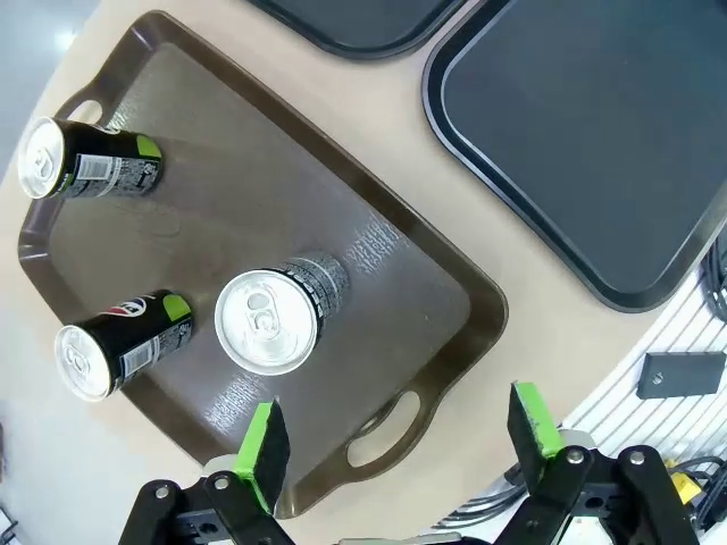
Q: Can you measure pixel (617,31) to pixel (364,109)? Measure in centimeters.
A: My estimate is 22.1 cm.
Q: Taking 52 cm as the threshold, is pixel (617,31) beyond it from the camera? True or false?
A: false
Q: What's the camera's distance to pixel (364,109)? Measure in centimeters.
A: 28.2 cm from the camera.
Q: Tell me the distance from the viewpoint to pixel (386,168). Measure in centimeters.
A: Looks like 28.8 cm.
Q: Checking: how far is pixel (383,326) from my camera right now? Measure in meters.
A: 0.308 m.
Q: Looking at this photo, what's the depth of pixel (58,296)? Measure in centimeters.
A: 32.9 cm or so.
